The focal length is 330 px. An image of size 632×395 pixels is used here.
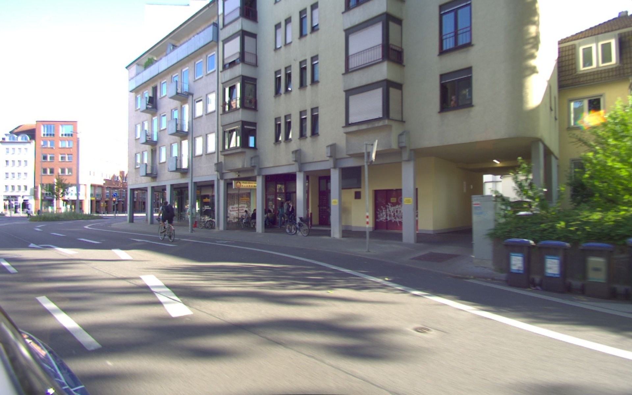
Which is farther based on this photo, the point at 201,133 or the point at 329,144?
the point at 201,133

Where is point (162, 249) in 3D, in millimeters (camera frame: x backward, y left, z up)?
(-12538, 5681, -1965)

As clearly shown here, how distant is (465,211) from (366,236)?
640cm

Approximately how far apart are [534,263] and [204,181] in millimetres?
21168

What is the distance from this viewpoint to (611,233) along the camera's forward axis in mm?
6407

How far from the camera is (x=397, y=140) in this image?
516 inches

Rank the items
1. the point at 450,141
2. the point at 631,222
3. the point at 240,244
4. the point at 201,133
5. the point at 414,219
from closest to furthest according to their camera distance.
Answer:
the point at 631,222
the point at 450,141
the point at 414,219
the point at 240,244
the point at 201,133

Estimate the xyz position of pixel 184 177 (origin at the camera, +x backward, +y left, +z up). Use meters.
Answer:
(-25.61, 9.90, 1.41)

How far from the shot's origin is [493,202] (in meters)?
8.21

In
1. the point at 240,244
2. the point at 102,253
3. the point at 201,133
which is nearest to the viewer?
the point at 102,253

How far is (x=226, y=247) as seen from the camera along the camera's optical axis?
1357 centimetres

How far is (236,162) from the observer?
64.9ft

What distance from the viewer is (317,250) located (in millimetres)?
12610

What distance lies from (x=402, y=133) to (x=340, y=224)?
16.3ft

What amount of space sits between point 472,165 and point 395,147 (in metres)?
7.18

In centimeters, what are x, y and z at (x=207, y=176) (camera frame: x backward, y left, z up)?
(-2337, 734, 135)

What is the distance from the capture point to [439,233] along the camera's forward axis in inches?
600

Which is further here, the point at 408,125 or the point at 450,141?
the point at 408,125

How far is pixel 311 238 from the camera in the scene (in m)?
16.5

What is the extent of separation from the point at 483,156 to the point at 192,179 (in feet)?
64.3

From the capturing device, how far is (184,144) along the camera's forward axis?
25.9 metres

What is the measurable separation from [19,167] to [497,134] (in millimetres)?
103098

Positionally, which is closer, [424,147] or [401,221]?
[424,147]
